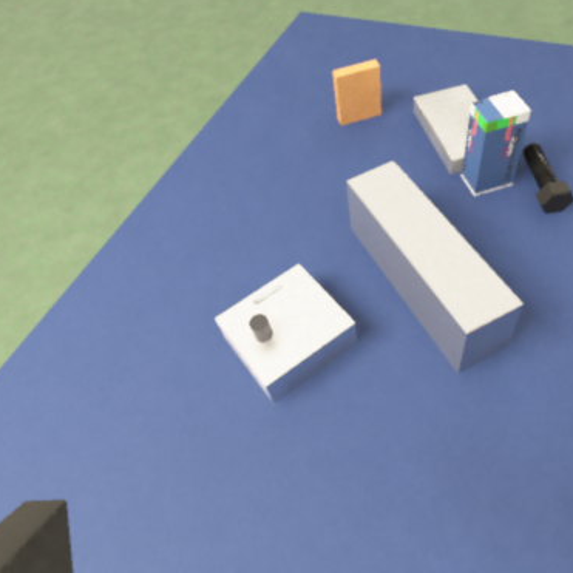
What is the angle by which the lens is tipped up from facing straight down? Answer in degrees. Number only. 37
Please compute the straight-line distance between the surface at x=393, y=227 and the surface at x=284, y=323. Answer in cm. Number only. 10
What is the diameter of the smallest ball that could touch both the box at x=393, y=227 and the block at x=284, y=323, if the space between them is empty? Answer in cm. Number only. 5
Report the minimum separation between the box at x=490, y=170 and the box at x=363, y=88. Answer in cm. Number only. 12
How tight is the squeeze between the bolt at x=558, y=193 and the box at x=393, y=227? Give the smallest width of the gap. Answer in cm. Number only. 10
